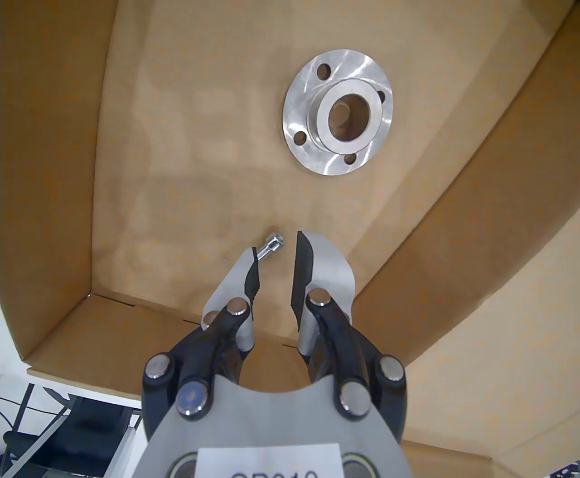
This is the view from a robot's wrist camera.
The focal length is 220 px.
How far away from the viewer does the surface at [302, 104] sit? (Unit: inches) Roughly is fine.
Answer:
about 4 in
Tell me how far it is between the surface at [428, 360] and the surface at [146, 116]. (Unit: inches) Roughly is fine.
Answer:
about 8 in
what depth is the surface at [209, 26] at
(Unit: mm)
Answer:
about 92 mm
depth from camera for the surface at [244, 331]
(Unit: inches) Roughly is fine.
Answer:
about 3 in
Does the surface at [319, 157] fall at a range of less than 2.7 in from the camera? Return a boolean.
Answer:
false
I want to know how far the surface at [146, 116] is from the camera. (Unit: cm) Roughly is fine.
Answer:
about 11 cm
